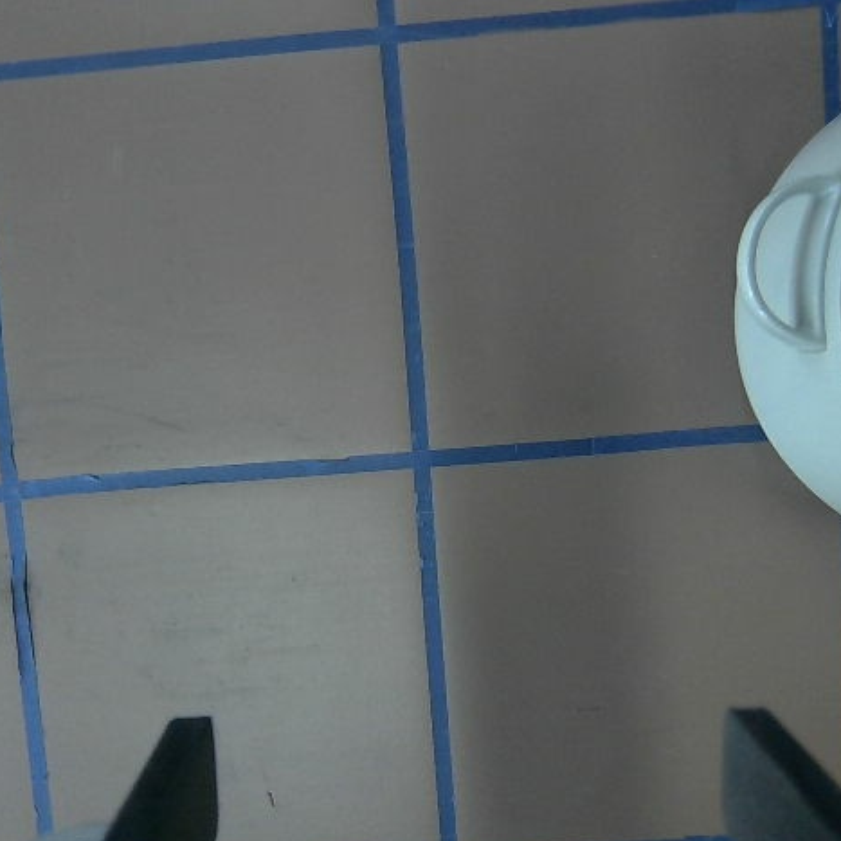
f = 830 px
The pot at column 800, row 361: offset from the fingertips, in the hand frame in meters? Format: JSON Positive means right and up and forward.
=> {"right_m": 0.164, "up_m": 0.067, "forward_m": 0.213}
